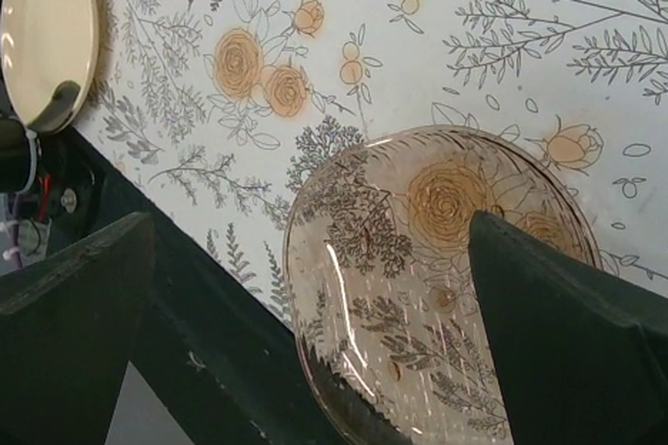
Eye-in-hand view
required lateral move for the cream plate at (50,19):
Left.
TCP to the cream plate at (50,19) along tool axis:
285 mm.
